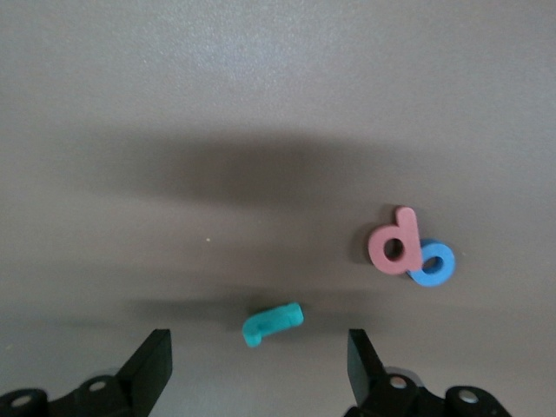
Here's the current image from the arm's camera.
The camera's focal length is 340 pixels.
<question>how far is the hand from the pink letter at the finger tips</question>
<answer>About 8.4 centimeters from the pink letter.</answer>
